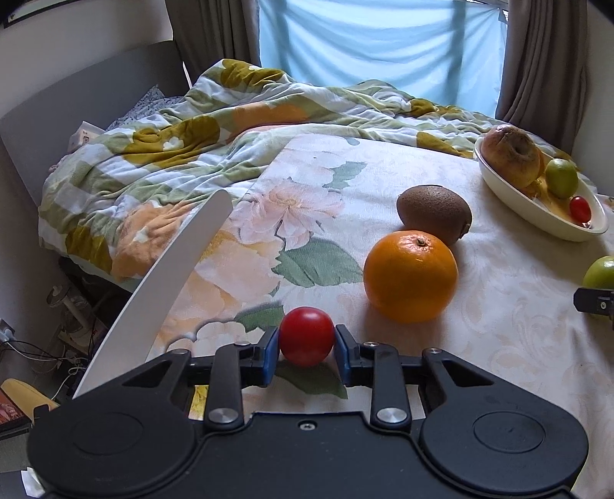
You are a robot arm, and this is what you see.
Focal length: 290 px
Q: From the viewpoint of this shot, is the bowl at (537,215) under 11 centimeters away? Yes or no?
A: No
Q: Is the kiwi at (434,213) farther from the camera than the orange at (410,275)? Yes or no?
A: Yes
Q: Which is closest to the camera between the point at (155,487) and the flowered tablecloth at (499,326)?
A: point at (155,487)
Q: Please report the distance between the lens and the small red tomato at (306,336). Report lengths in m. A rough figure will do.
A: 0.13
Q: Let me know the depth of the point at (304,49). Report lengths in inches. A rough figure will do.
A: 47
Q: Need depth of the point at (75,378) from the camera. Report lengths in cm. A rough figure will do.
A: 72
